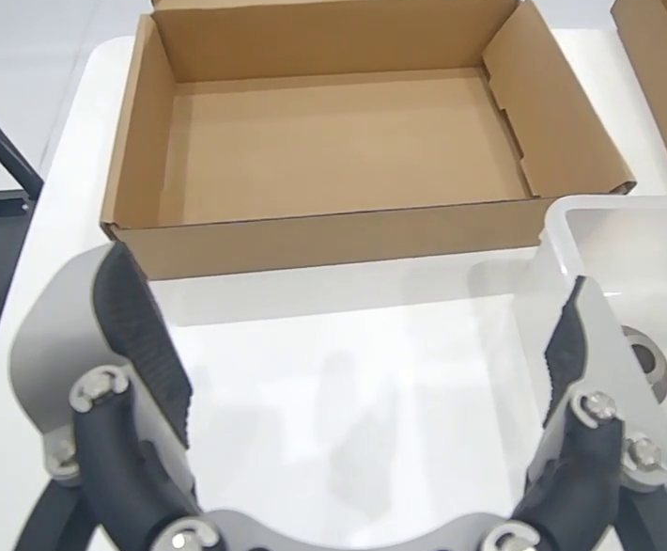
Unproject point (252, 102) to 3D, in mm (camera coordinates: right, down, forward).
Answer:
(-71, -152, 388)

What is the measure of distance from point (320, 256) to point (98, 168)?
200mm

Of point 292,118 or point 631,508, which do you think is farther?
point 292,118

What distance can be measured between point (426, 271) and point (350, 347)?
7.8 cm

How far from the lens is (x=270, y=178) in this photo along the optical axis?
350 millimetres

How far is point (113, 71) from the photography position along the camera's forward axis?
403mm

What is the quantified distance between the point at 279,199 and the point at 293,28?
0.502ft

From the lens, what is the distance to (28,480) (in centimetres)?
25.6

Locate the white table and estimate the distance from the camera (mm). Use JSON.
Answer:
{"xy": [290, 410], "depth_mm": 275}

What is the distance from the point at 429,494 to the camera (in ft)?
0.837

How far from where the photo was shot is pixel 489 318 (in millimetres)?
305

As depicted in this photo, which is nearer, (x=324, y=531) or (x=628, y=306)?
(x=324, y=531)

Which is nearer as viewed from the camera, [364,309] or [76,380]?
[76,380]

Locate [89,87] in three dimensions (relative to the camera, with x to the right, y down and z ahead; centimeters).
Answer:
(-22.1, -17.0, 39.3)

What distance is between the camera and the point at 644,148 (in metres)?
0.379

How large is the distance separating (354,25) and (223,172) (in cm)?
17.1

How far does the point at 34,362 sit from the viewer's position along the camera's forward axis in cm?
8.5

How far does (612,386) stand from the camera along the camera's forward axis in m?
0.090
